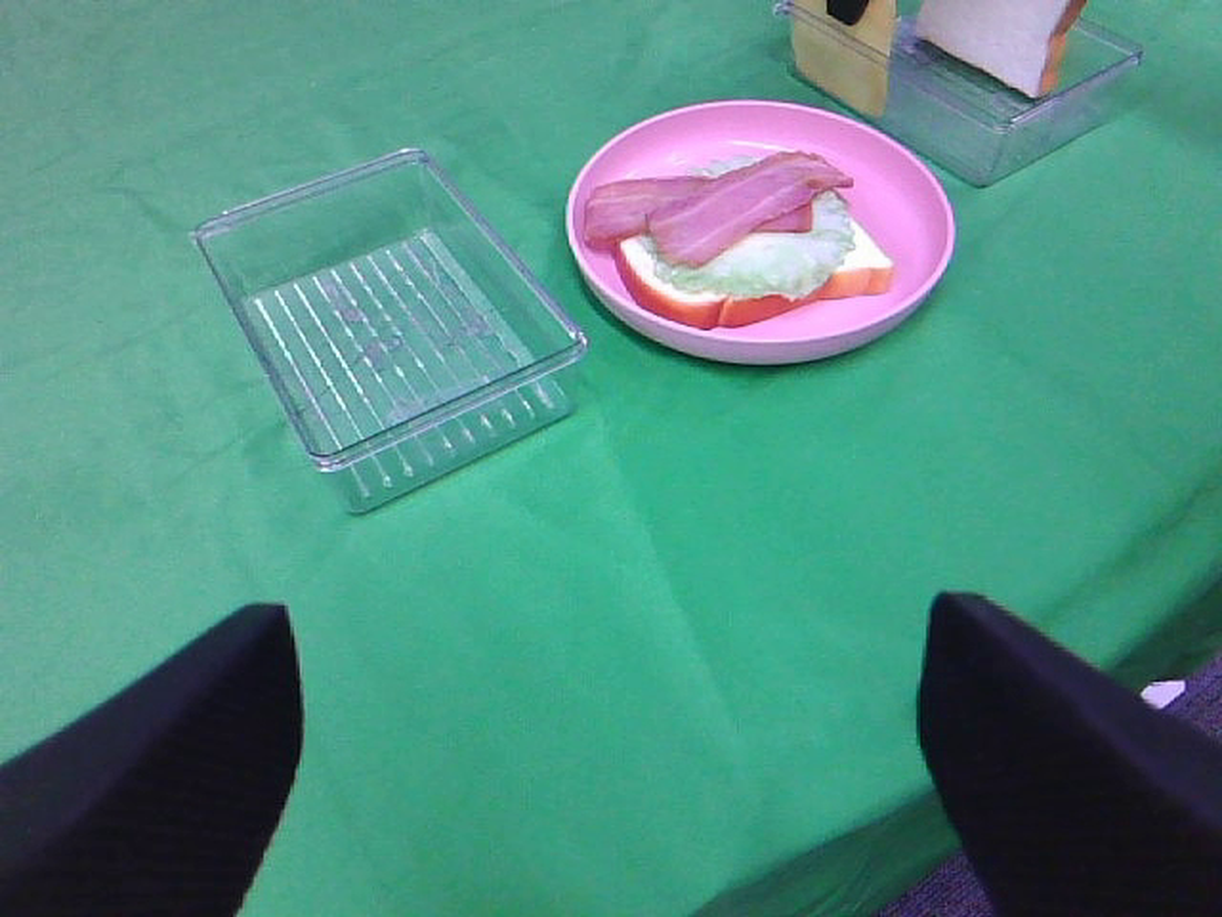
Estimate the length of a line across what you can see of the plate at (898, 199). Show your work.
Actual size ≈ 20.8 cm
Opposite edges: (567, 220), (954, 243)
Size in pixels = √((954 − 567)² + (243 − 220)²) = 388 px
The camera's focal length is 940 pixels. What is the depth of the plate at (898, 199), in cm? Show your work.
Distance from the camera = focal length × actual size ÷ size in pixels = 940 × 20.8 ÷ 388 = 50.4 cm
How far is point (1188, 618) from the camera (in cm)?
42.5
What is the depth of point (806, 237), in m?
0.510
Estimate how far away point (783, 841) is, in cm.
34.0
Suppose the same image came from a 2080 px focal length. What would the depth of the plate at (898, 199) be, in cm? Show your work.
Distance from the camera = focal length × actual size ÷ size in pixels = 2080 × 20.8 ÷ 388 = 111.5 cm
